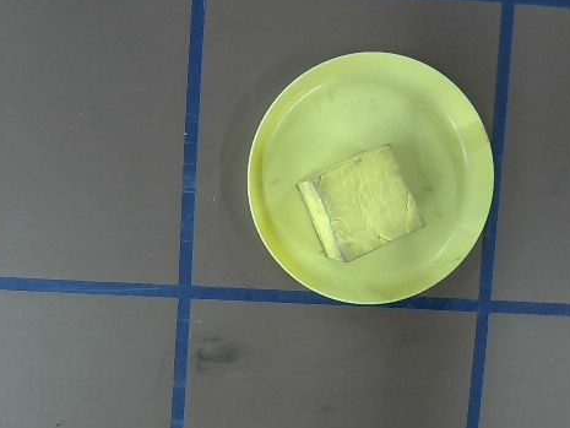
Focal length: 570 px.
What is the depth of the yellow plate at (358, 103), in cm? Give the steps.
Real span: about 18.6 cm
Edges: (370, 53), (370, 303)
Apparent span = 303 - 53 = 250 px
Distance from the camera = focal length * real span / apparent span = 570 * 18.6 / 250 = 42.4 cm
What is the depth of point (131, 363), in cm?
44.5
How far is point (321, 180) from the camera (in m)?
0.380
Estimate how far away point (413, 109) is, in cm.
43.5
